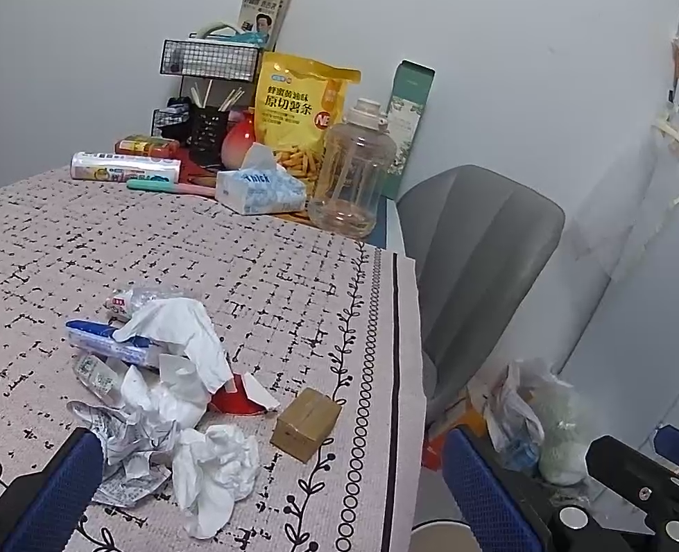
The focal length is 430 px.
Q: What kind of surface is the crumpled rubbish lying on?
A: It is lying on a table covered with a pale pinkish cloth with dark markings.
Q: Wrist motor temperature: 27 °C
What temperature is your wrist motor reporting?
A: 27 °C
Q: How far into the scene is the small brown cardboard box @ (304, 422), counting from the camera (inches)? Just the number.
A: 11.1
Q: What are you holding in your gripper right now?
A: Nothing
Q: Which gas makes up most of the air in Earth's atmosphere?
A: Nitrogen
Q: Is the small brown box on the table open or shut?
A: Shut
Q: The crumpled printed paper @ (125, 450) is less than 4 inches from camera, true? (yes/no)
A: No.
